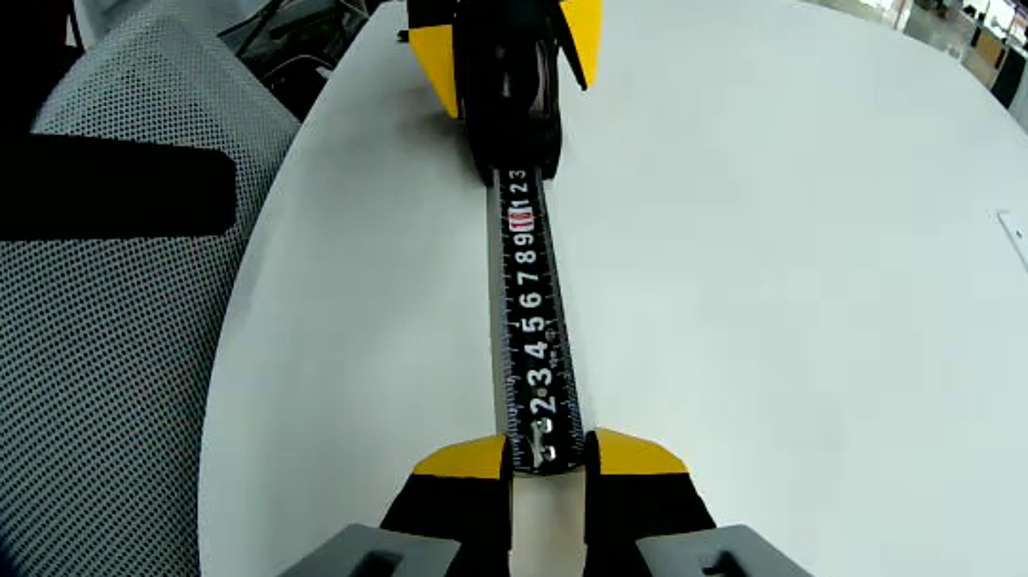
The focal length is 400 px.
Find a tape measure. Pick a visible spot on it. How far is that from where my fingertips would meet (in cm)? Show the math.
Where the fingertips would meet: at (562, 418), depth ≈ 12.5 cm
Tape measure: at (538, 374), depth ≈ 13.0 cm
Forward = object depth − fingertip depth = 13.0 − 12.5 = 0.5 cm
Right of the fingertips ≈ -0.8 cm
Down from the fingertips ≈ -1.4 cm
Straight-line distance = √(forward² + right² + down²) = √(0.5² + (-0.8)² + (-1.4)²) = 1.7 cm
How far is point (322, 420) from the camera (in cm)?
12.8
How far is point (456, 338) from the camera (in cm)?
15.0
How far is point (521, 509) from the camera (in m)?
0.11
